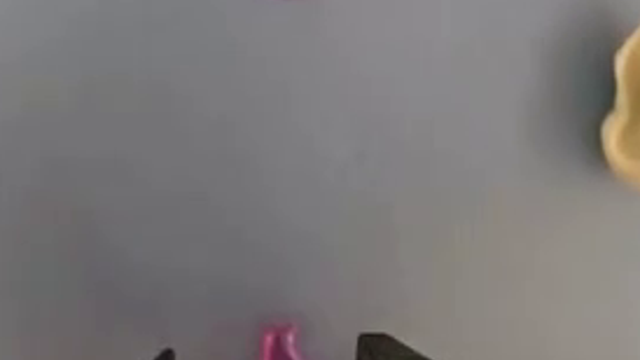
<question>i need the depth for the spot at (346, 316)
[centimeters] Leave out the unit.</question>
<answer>11.8</answer>
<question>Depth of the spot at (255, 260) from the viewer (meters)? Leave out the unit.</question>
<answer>0.111</answer>
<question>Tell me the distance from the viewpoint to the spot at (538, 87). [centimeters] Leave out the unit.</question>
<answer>11.8</answer>
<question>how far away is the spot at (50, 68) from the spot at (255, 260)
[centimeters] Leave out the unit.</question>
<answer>4.0</answer>
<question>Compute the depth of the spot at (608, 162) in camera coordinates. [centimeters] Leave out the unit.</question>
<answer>12.5</answer>
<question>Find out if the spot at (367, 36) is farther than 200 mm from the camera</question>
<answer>No.</answer>
